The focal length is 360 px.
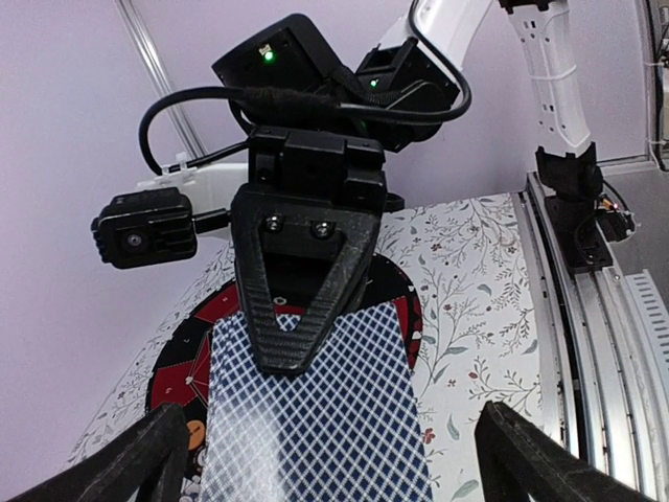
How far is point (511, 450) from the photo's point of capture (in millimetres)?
72

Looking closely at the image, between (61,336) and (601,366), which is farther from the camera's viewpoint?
(61,336)

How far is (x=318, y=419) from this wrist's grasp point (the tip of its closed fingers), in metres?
0.005

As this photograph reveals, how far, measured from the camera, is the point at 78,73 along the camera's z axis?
551 millimetres

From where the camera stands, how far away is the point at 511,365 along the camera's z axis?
0.347 m

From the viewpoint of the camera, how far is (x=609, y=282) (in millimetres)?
361

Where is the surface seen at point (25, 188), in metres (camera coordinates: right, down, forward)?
(-0.535, -0.100, 0.459)

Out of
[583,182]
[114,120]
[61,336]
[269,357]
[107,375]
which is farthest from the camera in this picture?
[114,120]

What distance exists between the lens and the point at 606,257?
386mm

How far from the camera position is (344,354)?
0.112 meters

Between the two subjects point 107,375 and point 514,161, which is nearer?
point 107,375

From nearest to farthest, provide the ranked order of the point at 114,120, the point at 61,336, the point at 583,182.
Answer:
the point at 583,182 < the point at 61,336 < the point at 114,120

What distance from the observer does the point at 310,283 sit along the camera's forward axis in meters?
0.159

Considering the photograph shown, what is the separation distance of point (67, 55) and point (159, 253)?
0.697 m

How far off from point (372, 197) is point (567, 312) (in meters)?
0.376

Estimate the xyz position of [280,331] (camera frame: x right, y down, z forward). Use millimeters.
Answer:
(-17, 28, 117)

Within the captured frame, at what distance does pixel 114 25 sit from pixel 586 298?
41.24 inches

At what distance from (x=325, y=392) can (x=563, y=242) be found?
0.486 meters

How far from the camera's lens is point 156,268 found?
72.0 cm

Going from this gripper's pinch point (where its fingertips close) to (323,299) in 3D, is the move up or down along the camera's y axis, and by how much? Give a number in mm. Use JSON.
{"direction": "up", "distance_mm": 32}

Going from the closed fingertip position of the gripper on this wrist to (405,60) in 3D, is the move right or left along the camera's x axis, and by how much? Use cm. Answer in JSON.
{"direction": "right", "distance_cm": 5.1}

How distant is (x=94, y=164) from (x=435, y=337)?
0.687m

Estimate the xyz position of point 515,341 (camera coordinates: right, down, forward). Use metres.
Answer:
(0.216, 0.111, 0.370)

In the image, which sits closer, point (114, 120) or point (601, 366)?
point (601, 366)

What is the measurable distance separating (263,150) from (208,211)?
0.053m

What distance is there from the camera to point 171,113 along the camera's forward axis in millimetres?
784

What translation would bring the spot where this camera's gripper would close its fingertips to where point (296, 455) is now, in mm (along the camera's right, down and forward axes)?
(-10, 7, -5)
